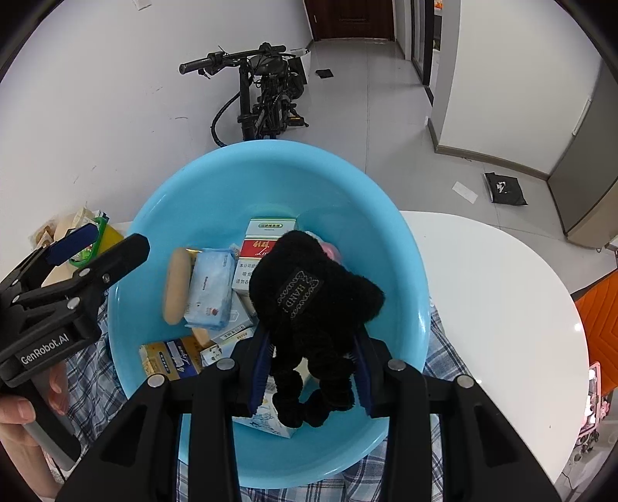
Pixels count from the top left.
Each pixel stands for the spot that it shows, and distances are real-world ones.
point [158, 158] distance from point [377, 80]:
196 centimeters
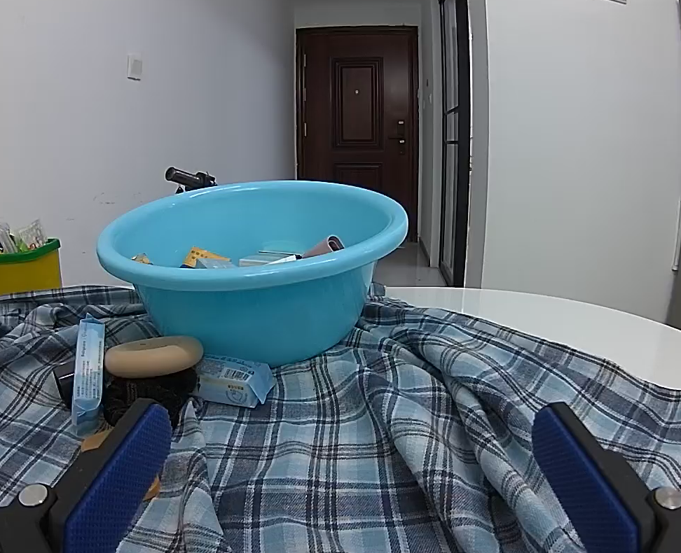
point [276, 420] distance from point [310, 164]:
411 centimeters
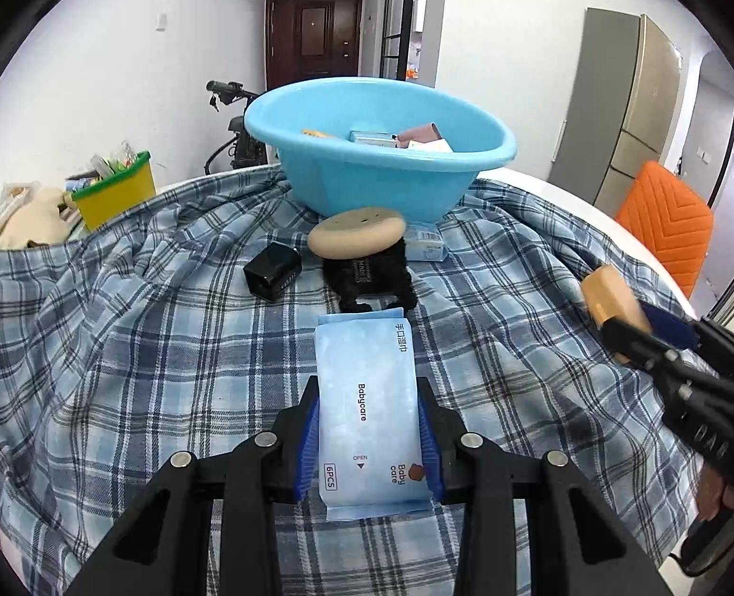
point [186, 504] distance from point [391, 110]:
49 centimeters
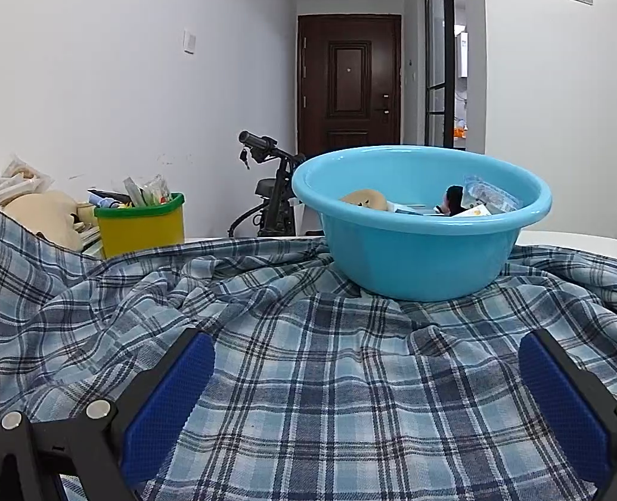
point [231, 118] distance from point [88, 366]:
182 centimeters
